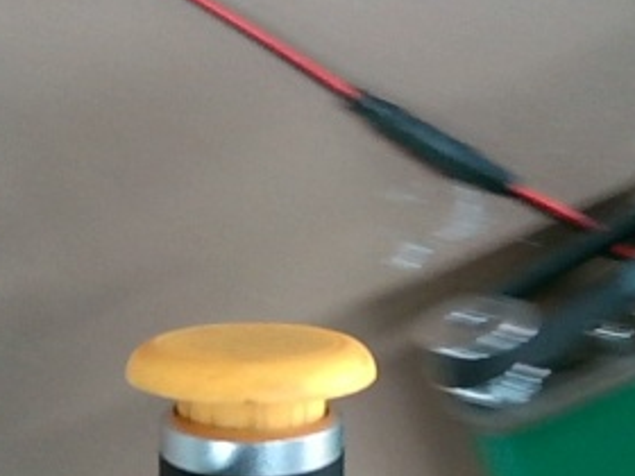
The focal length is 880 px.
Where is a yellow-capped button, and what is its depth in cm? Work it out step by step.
Pixel: (257, 379)
Edge pixels: (128, 379), (373, 379)
Size in pixels = 373 - 128 = 245 px
Actual size: about 3.9 cm
Distance = focal length * actual size / size in pixels = 880 * 3.9 / 245 = 14.0 cm
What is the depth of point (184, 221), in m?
0.271
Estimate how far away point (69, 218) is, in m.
0.265
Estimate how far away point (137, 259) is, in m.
0.272
